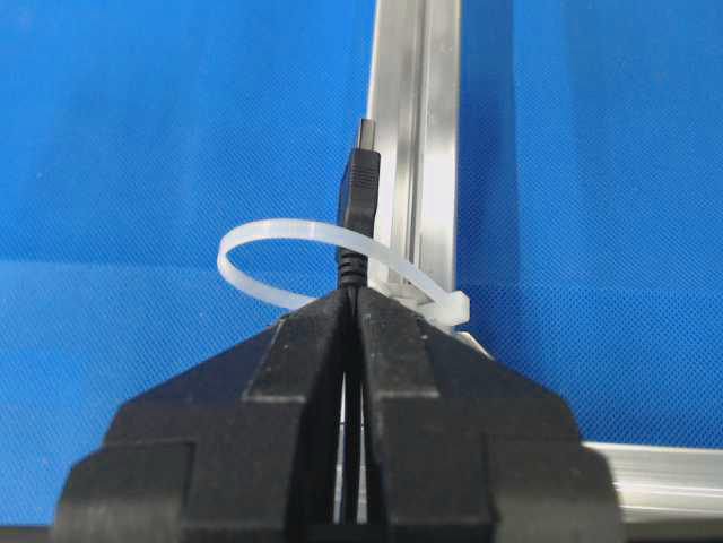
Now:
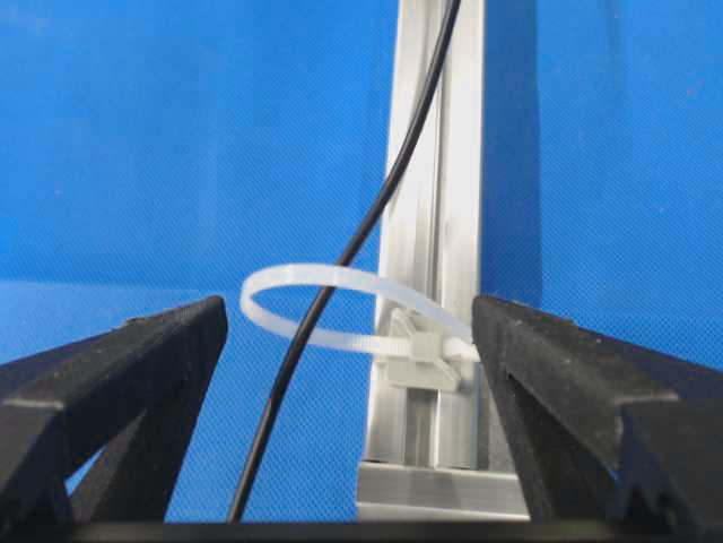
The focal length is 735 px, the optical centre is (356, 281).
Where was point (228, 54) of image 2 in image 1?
[210, 43]
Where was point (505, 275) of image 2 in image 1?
[482, 252]
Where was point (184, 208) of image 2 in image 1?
[166, 190]
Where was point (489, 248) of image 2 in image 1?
[466, 226]
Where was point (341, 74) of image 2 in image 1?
[321, 61]
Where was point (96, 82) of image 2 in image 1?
[79, 69]
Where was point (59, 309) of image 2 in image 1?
[40, 288]
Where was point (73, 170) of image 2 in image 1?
[56, 154]
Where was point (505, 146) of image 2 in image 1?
[482, 129]
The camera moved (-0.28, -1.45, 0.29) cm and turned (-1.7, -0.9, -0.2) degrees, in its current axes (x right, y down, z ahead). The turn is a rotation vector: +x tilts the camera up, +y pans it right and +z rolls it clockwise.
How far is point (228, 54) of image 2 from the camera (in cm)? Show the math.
In image 1: (210, 43)
Lens distortion: small
With the camera's turn undone = (210, 43) rotated by (1.7, 0.9, 0.2) degrees = (221, 19)
Shift in y = 19 − 54 = -35 px
Pixels from centre = 19 − 281 = -262 px
Depth = (focal length × move down − pixels from centre × move ahead) / shift = (735 × (-1.45) − (-262) × 0.29) / (-35) = (-1065.75 − (-75.98)) / (-35) = -989.77 / (-35) = 28.3 cm
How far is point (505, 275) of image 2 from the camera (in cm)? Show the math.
In image 1: (482, 252)
Lens distortion: small
With the camera's turn undone = (482, 252) rotated by (1.7, 0.9, 0.2) degrees = (494, 230)
Shift in y = 230 − 275 = -45 px
Pixels from centre = 230 − 281 = -51 px
Depth = (focal length × move down − pixels from centre × move ahead) / shift = (735 × (-1.45) − (-51) × 0.29) / (-45) = (-1065.75 − (-14.79)) / (-45) = -1050.96 / (-45) = 23.4 cm
